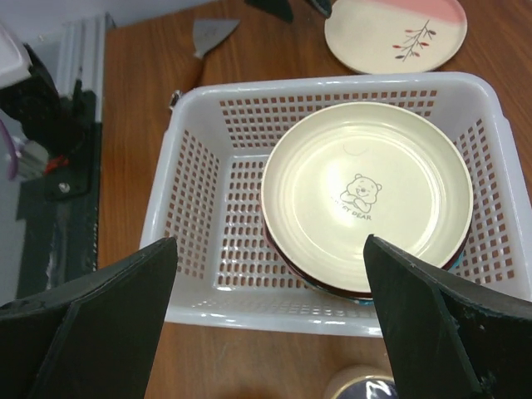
How far from the tips of my gripper is the cream plate near (x=361, y=169), in meters?
Answer: 0.224
How long is a straight line from the fingertips to the plastic bin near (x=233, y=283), in meters?
Answer: 0.264
